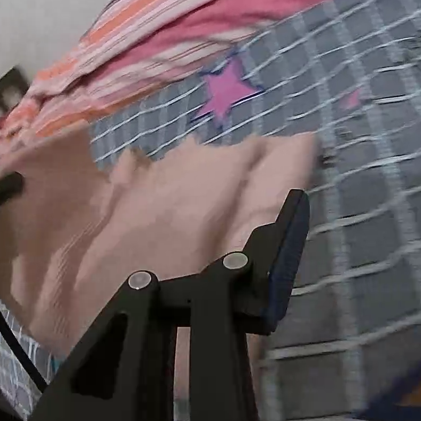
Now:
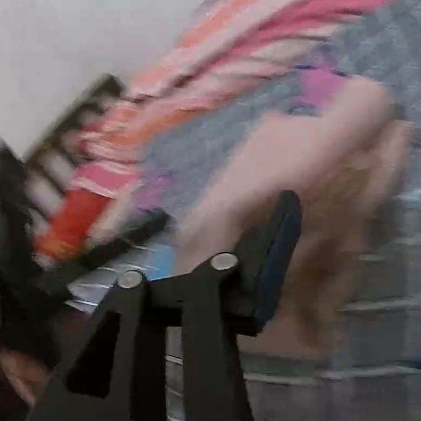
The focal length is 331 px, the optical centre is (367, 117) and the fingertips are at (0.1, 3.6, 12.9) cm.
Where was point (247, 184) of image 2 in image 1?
[143, 197]
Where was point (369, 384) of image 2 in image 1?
out of view
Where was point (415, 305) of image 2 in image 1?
[354, 349]
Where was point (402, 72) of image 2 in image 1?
[316, 85]
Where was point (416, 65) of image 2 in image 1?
[332, 79]
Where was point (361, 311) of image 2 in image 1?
[295, 357]
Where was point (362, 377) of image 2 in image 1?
out of view
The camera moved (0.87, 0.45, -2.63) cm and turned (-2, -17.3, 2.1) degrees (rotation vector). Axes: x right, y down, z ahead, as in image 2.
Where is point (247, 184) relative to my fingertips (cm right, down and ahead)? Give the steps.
Same point in image 1: (143, 197)
Lens distortion: too large to triangulate
Estimated depth ~ 24.1 cm
Right of the camera ~ -9.3 cm
Down from the camera ~ 5.2 cm
Offset = (right, down, depth) - fingertips = (-9.3, 5.2, 24.1) - (0.1, 3.6, 12.9) = (-9.4, 1.6, 11.2) cm
Is that point where the fingertips would close? no
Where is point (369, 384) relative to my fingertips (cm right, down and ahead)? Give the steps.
Same point in image 1: out of view, so can't triangulate
Estimated depth ~ 12.7 cm
Right of the camera ~ 0.1 cm
Down from the camera ~ 13.6 cm
Offset = (right, down, depth) - fingertips = (0.1, 13.6, 12.7) - (0.1, 3.6, 12.9) = (0.0, 10.0, -0.2) cm
Is that point where the fingertips would close? no
